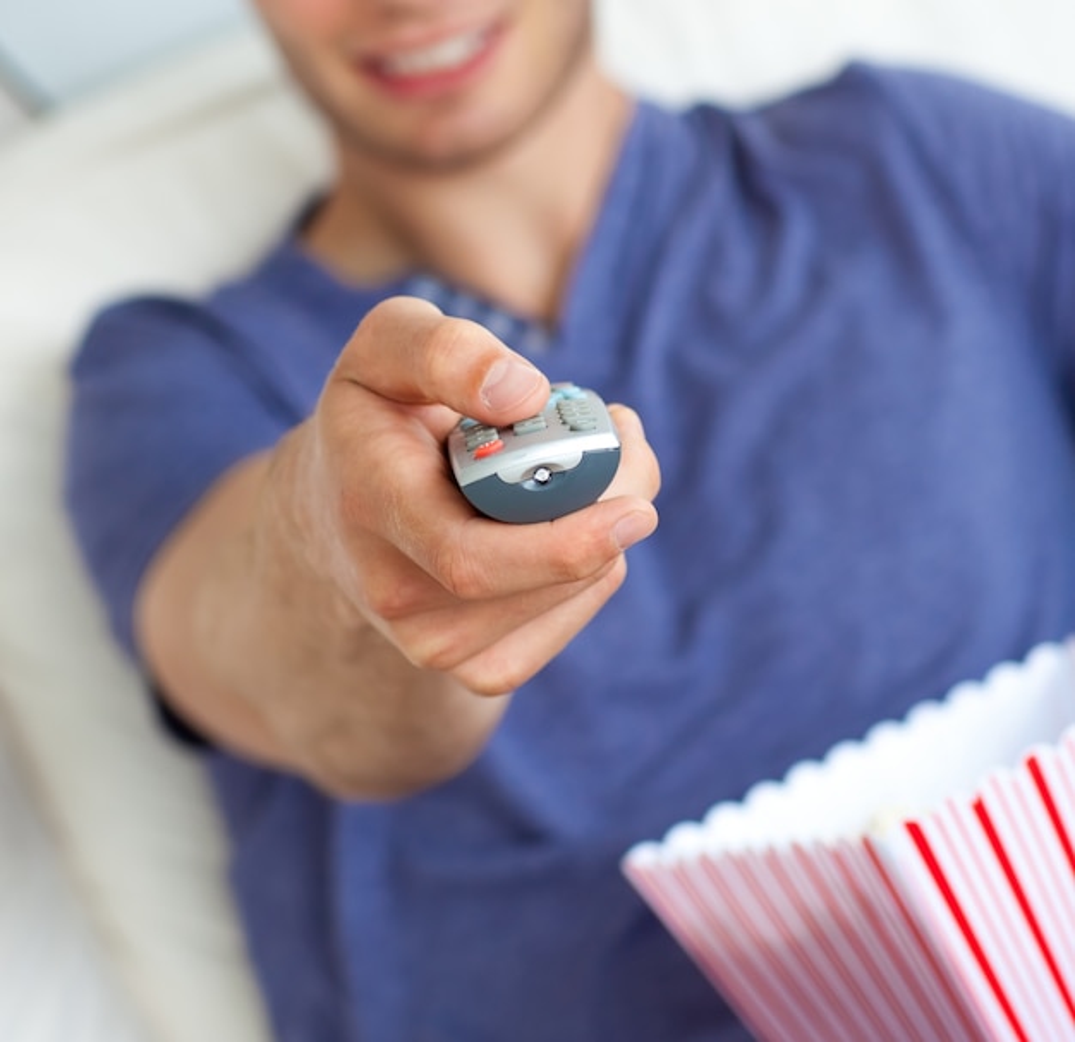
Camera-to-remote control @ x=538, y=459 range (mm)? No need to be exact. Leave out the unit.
594
